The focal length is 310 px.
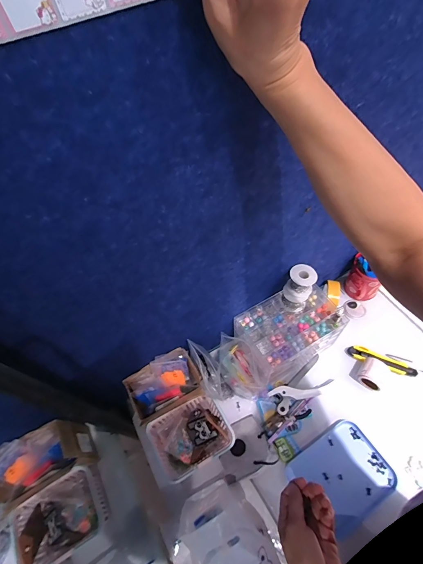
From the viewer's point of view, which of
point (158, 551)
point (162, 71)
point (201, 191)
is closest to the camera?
point (162, 71)

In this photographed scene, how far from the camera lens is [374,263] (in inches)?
13.22

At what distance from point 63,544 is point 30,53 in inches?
30.93

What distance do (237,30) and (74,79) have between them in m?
0.123

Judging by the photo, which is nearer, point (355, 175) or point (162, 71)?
point (162, 71)

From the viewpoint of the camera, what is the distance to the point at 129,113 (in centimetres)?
26.1

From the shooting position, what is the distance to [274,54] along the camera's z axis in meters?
0.230

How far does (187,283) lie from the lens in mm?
502

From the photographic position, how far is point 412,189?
301 millimetres

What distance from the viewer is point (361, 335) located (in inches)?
32.34

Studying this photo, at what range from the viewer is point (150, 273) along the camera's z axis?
0.431 meters

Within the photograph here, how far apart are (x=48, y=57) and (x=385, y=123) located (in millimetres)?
449

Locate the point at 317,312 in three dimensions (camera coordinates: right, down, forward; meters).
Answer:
(0.247, 0.070, 0.712)

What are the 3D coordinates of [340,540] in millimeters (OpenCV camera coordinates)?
(237, 477, 563)

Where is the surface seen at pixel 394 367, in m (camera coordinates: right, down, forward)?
(0.449, 0.209, 0.746)

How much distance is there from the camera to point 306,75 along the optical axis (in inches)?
10.25

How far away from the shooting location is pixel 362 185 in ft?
0.966

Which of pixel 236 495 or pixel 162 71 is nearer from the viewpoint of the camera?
pixel 162 71

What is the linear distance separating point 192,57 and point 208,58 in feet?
0.047

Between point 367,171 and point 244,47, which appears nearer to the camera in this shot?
point 244,47

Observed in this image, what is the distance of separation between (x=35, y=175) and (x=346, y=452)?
748 mm

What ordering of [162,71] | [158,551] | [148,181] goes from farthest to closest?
[158,551]
[148,181]
[162,71]

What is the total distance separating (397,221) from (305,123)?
5.11 inches
